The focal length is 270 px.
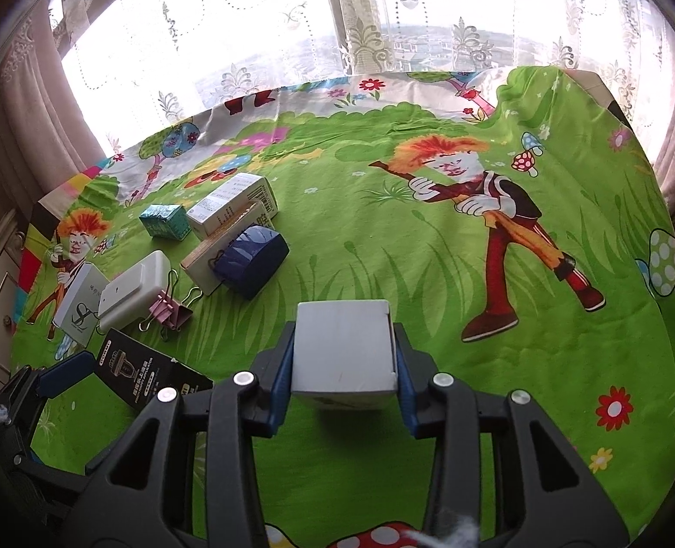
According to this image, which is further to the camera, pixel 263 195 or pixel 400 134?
pixel 400 134

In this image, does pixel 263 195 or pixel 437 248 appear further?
pixel 263 195

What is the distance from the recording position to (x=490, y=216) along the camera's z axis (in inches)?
7.20

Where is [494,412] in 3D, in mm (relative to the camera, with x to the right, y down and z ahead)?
(47, 43, 63)

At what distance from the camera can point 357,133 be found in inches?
12.57

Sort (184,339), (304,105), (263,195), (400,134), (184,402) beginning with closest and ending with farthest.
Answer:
1. (184,402)
2. (184,339)
3. (263,195)
4. (400,134)
5. (304,105)

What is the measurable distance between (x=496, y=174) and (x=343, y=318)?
222 millimetres

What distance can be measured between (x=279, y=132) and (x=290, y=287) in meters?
0.308

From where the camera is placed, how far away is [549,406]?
0.094m

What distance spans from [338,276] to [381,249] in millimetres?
36

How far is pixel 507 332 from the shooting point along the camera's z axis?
12.8 cm

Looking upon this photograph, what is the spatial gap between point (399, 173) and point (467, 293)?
5.73 inches

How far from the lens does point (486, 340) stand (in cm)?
12.8

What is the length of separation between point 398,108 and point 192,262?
350mm

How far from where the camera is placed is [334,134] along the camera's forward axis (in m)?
0.331

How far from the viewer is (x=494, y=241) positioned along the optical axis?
16.7cm

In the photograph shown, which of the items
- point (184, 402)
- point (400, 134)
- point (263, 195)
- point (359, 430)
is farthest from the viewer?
point (400, 134)

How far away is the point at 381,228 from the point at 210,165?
1.068 feet

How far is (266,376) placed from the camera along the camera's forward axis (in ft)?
0.272

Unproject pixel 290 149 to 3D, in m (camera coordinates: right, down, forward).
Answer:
(-0.065, -0.166, 0.328)

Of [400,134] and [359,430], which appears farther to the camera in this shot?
[400,134]

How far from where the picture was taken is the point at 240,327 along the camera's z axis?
167 mm

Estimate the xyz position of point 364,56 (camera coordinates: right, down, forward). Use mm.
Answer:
(46, -385, 358)
